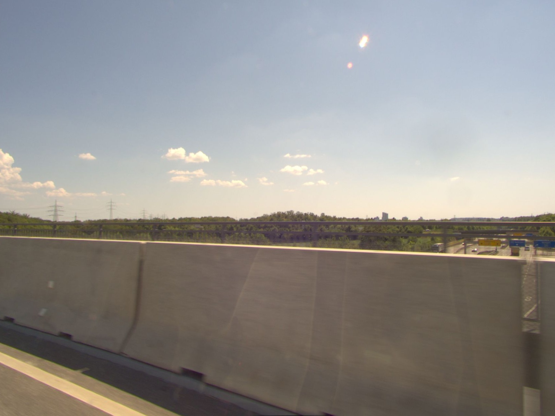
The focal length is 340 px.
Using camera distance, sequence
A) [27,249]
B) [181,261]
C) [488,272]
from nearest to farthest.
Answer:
[181,261] < [488,272] < [27,249]

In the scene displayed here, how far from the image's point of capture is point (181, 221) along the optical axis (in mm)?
7685

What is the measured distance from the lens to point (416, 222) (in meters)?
4.97

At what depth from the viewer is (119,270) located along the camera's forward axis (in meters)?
3.92

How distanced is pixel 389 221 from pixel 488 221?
1336 mm

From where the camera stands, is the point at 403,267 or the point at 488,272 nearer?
the point at 488,272

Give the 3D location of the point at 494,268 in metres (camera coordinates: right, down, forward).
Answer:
(2.89, 0.78, 4.43)

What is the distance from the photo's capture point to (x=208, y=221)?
23.9 feet

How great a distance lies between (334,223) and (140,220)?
5201 mm

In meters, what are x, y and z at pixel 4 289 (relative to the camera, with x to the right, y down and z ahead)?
(-4.13, 1.19, 5.29)

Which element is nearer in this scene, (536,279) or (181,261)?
(181,261)

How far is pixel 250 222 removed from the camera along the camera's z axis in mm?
6714

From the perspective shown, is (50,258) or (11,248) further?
(11,248)

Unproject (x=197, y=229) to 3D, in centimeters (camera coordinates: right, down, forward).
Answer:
(-172, 45, 742)

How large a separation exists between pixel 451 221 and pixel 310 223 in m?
2.23

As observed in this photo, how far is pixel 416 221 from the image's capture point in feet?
16.3

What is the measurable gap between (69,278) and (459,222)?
527 cm

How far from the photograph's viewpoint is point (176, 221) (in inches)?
305

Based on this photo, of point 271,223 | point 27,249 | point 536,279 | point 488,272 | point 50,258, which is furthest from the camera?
point 271,223

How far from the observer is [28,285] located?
495cm

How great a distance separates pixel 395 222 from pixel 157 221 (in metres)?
5.49

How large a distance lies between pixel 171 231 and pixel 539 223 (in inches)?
271

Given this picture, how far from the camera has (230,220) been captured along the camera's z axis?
699cm
